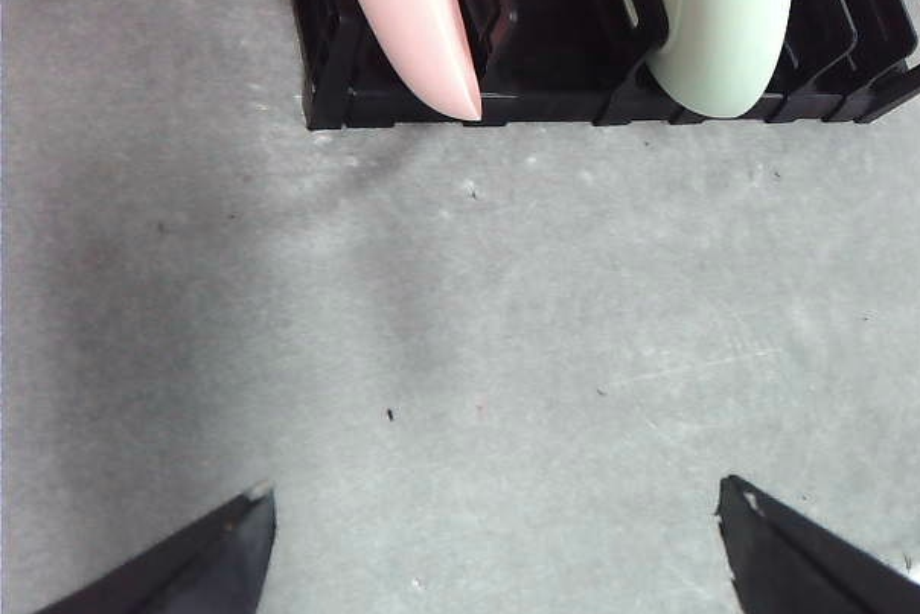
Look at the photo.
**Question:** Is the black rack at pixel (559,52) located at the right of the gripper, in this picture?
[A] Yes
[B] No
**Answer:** A

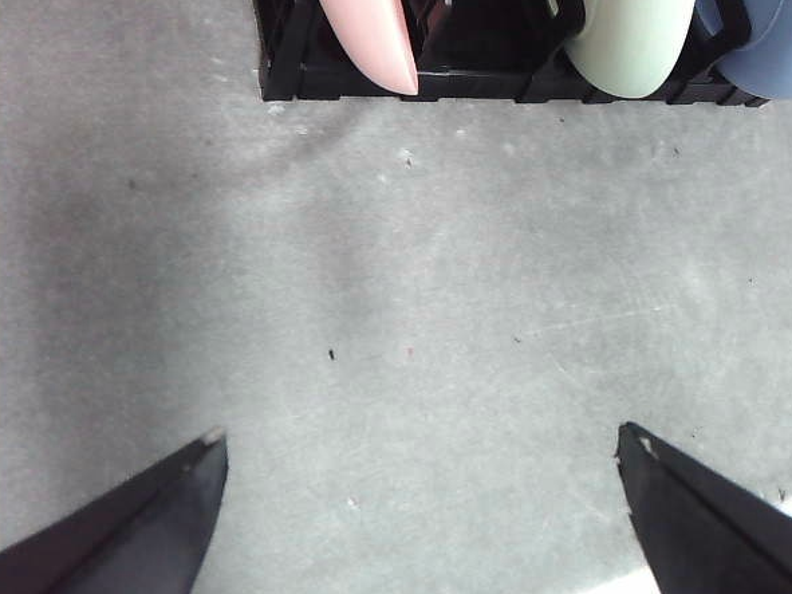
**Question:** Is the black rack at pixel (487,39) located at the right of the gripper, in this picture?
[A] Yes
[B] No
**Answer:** A

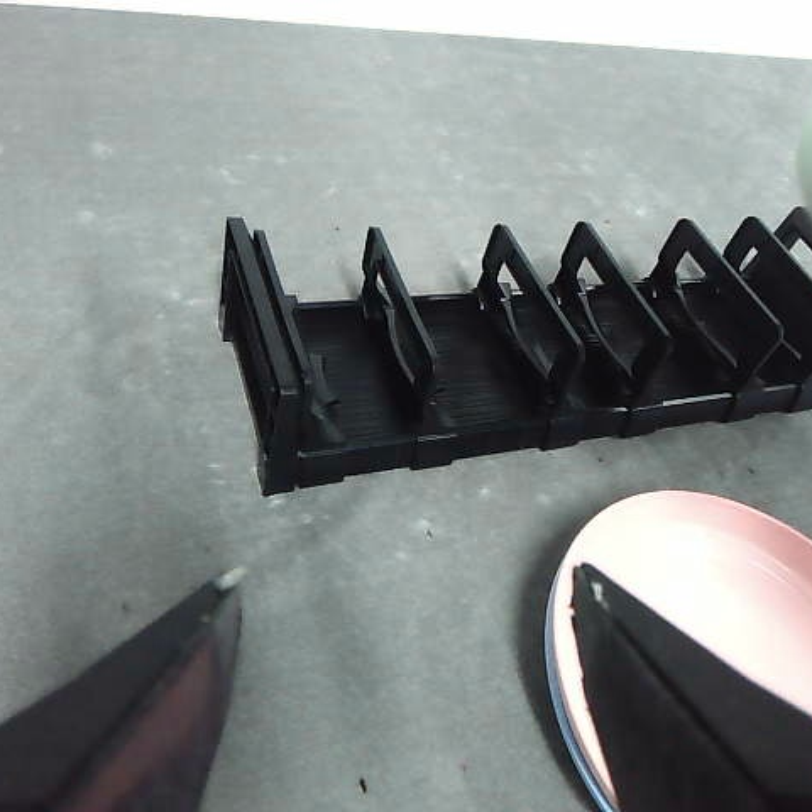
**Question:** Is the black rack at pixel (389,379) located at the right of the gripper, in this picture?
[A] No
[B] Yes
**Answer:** A

